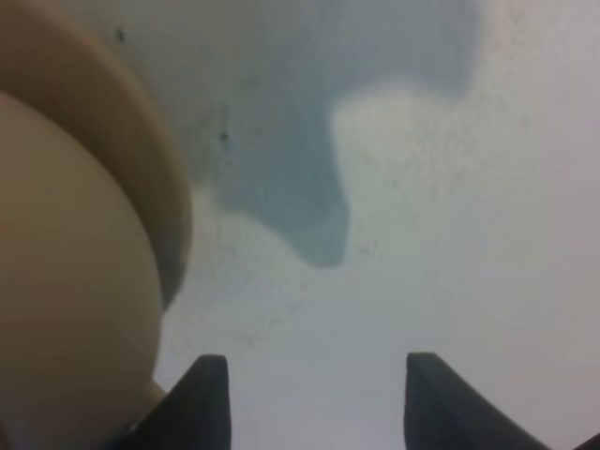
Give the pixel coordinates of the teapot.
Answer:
(66, 282)

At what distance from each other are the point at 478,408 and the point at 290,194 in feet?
0.22

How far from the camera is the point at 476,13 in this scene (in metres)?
0.12

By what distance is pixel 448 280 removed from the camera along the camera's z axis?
0.16 metres

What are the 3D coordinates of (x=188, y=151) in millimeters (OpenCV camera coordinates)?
(-25, -16, 128)

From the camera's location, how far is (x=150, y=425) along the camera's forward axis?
90mm

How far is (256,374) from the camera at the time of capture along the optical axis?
0.570 feet

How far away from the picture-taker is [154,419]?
9.2 centimetres

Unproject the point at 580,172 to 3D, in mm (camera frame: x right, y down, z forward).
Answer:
(72, -13, 147)

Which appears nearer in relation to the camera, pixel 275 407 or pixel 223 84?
pixel 223 84

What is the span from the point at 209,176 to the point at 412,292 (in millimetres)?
68

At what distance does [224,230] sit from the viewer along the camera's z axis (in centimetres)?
14.2

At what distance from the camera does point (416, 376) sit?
0.11 m

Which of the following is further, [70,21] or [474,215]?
[474,215]

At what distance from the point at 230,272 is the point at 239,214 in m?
0.02

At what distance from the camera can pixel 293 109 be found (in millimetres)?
126
